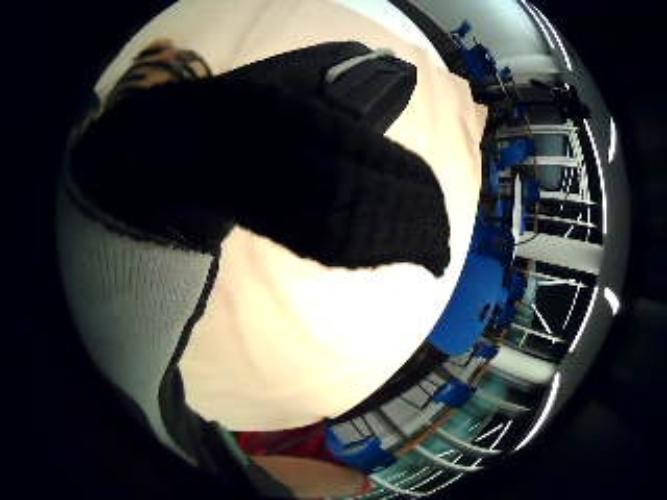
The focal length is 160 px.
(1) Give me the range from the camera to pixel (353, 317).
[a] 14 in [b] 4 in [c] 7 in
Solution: [c]
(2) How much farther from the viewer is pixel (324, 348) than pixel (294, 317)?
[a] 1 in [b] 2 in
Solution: [a]
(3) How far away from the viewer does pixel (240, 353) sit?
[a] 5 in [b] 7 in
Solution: [a]
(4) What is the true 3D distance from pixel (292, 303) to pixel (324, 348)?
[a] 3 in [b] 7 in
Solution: [a]
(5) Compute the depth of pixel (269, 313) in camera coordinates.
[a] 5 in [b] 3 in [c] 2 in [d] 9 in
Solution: [a]
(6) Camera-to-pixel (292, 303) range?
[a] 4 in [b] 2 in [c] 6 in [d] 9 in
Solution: [c]
